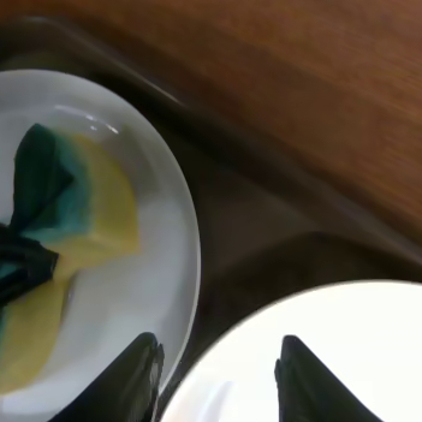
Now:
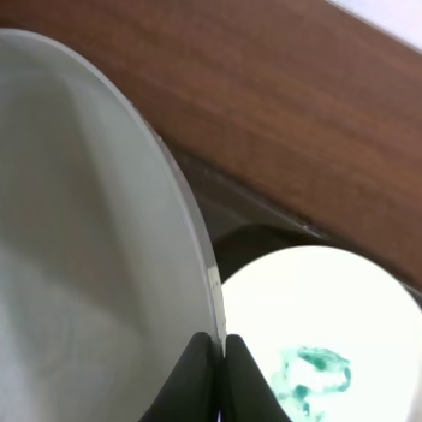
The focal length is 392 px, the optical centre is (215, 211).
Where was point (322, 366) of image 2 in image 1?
out of view
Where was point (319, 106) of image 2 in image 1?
out of view
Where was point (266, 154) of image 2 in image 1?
[386, 148]
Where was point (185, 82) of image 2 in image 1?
[275, 38]
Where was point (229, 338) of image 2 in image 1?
on the gripper
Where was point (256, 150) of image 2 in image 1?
[370, 141]
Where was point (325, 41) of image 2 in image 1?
out of view
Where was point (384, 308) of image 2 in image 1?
out of view
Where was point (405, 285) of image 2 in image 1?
out of view
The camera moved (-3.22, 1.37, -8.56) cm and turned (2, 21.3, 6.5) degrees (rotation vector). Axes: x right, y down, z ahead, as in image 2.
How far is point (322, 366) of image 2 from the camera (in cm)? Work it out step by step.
In image 1: out of view, so can't triangulate
Depth by eye ≈ 25.8 cm
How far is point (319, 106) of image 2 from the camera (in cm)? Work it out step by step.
In image 1: out of view, so can't triangulate
Depth by eye ≈ 30.4 cm
